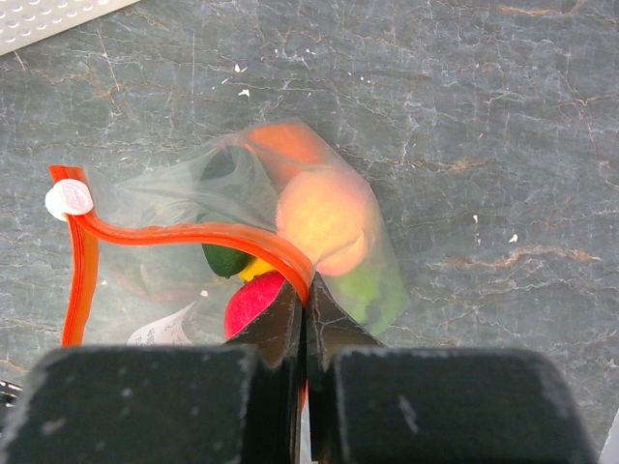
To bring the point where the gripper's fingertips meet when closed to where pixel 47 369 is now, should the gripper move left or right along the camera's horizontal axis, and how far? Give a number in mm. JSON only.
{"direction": "left", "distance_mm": 22}

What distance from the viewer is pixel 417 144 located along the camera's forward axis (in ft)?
1.262

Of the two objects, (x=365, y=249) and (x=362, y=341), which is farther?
(x=365, y=249)

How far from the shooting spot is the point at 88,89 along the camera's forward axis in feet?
1.182

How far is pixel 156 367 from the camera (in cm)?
3.3

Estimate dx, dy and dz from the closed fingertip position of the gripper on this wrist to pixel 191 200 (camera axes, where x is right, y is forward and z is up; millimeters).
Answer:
(-113, 218, 49)

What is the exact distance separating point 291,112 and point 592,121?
31.9cm

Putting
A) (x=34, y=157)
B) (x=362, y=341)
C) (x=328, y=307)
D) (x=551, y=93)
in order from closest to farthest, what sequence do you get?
1. (x=362, y=341)
2. (x=328, y=307)
3. (x=34, y=157)
4. (x=551, y=93)

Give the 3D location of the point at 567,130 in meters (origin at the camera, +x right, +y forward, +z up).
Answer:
(0.273, 0.395, 0.109)

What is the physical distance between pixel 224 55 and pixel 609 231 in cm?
44.3

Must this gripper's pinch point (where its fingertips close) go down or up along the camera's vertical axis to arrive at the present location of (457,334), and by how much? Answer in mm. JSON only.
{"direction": "down", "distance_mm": 90}

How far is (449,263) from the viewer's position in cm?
39.1

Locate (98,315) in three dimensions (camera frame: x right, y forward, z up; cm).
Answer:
(-20.7, 36.7, -8.1)

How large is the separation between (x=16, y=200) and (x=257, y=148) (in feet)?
0.776

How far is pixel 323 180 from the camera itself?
1.234ft

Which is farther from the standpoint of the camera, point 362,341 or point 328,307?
point 328,307

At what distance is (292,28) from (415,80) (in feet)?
0.439

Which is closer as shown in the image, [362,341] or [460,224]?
[362,341]

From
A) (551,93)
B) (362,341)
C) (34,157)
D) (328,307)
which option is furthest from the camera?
(551,93)

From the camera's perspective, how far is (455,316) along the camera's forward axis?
393 millimetres

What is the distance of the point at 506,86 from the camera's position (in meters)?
0.389

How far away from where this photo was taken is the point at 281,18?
0.371 metres

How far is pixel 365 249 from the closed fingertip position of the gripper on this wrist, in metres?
0.239

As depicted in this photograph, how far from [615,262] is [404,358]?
19.33 inches

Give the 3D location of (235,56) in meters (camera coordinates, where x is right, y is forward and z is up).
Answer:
(-0.073, 0.369, 0.174)

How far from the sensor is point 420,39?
382 mm

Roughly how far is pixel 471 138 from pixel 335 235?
0.174m
